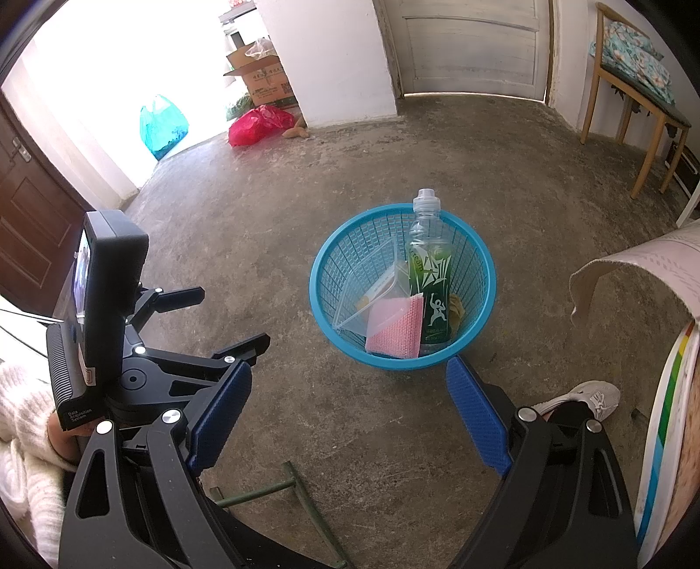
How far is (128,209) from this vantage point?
1.261 m

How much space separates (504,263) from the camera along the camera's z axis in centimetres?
54.2

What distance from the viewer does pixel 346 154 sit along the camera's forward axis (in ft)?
2.862

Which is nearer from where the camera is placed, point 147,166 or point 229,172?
point 229,172

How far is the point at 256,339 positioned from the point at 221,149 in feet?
4.607

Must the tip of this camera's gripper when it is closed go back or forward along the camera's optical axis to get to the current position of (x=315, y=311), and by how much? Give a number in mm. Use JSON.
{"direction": "forward", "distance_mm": 219}

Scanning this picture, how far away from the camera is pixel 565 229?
0.538m

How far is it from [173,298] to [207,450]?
17.7cm

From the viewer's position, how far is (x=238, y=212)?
0.857 m

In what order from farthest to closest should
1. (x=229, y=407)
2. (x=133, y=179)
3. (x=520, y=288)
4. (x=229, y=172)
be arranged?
(x=133, y=179), (x=229, y=172), (x=520, y=288), (x=229, y=407)

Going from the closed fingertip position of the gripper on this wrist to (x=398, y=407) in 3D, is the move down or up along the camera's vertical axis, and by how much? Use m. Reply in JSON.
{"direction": "down", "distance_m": 0.183}

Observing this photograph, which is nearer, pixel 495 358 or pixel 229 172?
pixel 495 358

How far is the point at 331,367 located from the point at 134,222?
141.5cm

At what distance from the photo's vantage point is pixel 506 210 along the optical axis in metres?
0.610

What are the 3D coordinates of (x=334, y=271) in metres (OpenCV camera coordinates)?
(-0.018, -0.028, 0.418)

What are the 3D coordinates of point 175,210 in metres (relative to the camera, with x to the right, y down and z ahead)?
(-0.780, -0.357, 1.012)

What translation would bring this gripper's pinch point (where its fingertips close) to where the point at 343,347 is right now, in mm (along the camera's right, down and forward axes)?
(-5, 34, 191)

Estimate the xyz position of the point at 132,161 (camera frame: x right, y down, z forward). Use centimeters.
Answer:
(-139.8, -83.3, 119.5)

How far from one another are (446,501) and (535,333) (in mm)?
375

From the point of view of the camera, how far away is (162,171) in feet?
4.448

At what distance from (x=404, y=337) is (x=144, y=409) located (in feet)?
0.957

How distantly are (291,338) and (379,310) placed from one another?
0.263 m

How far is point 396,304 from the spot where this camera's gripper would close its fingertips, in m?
0.255

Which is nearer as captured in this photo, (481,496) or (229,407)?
(229,407)

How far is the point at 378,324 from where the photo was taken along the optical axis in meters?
0.388

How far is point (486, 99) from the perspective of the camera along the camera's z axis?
3.014 ft

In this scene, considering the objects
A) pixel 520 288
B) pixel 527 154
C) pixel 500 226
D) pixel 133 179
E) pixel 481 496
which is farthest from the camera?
pixel 133 179
